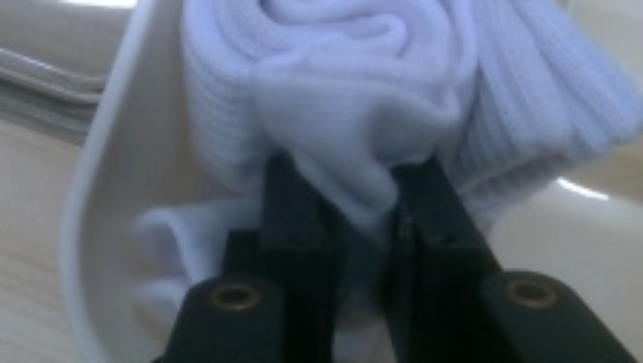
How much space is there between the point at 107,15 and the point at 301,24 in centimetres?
8.5

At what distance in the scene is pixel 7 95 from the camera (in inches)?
6.13

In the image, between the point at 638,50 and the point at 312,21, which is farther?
the point at 638,50

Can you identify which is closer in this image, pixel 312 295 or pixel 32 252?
pixel 312 295

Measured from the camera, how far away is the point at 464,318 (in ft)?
0.252

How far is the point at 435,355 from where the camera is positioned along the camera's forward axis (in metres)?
0.079

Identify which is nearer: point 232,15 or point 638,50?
point 232,15

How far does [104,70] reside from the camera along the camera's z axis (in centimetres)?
15.4

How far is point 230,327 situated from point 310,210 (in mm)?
23

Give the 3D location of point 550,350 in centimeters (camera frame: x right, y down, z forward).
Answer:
(2.2, 1.7, 6.3)

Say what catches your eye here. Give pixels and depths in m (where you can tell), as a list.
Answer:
- rolled white sock (401, 55)
- cream divider box (115, 155): 0.088 m

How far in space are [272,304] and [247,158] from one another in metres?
0.031

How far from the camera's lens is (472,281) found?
0.076 metres

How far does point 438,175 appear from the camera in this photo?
0.091 metres

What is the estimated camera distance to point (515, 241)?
0.156 m

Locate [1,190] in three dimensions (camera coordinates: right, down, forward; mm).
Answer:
(-83, 2, 158)

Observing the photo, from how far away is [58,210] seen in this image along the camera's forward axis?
15.8 centimetres

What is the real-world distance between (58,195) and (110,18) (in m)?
0.048
